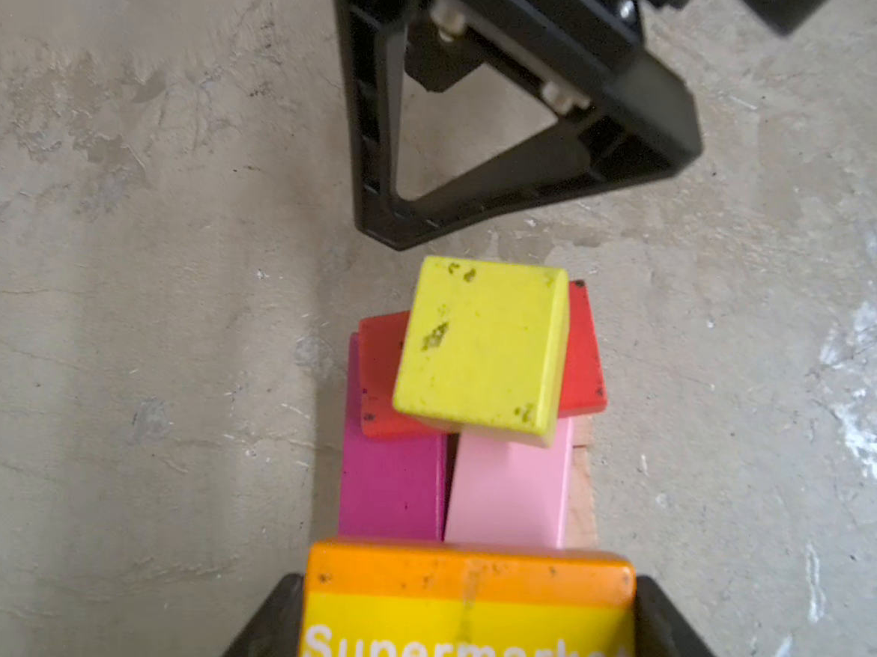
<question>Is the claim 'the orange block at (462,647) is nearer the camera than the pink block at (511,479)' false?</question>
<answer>no</answer>
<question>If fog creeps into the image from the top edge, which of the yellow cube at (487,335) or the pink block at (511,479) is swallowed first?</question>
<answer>the yellow cube</answer>
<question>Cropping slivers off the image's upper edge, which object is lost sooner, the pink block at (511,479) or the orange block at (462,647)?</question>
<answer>the pink block</answer>
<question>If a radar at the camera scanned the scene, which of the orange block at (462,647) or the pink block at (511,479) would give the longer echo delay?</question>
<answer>the pink block</answer>
